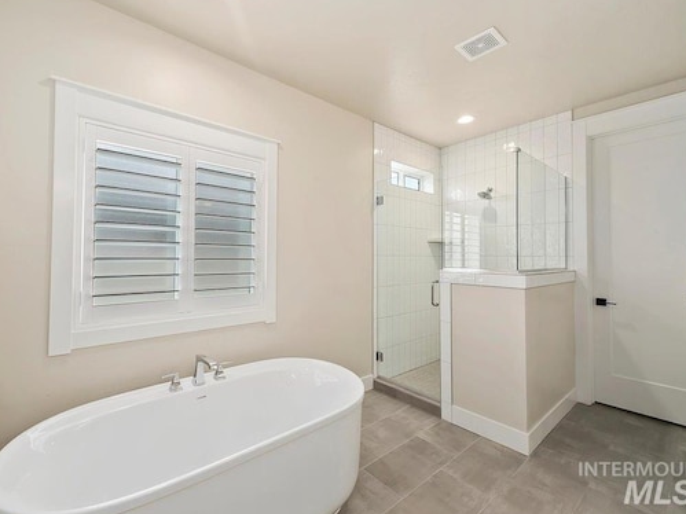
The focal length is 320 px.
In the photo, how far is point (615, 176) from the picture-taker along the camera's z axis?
2.98 m

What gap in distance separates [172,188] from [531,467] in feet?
9.18

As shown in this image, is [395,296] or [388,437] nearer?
[388,437]

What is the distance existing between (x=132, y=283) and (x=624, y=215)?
3755 millimetres

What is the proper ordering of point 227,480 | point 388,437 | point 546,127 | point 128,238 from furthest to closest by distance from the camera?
1. point 546,127
2. point 388,437
3. point 128,238
4. point 227,480

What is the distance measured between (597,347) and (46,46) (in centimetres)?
440

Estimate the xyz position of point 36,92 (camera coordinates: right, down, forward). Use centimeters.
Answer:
(-150, -80, 137)

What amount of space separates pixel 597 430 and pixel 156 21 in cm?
407

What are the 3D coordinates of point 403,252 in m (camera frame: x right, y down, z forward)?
(0.60, -0.06, 3.49)

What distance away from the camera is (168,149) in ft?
5.92

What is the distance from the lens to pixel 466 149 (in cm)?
380

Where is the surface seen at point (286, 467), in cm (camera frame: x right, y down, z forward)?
(-25, 87, 131)

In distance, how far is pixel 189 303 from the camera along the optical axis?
6.24 feet

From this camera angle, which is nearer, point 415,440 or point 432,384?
point 415,440

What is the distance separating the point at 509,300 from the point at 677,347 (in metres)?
1.48

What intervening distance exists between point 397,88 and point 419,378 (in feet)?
8.88

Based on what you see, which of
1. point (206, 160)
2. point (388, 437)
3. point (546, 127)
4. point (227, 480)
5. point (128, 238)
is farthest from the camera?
point (546, 127)

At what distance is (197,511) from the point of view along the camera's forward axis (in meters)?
1.07

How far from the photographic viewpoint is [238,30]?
1.82 meters

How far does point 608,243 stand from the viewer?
301 centimetres

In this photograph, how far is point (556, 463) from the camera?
2.20 meters

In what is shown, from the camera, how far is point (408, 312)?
3527 mm
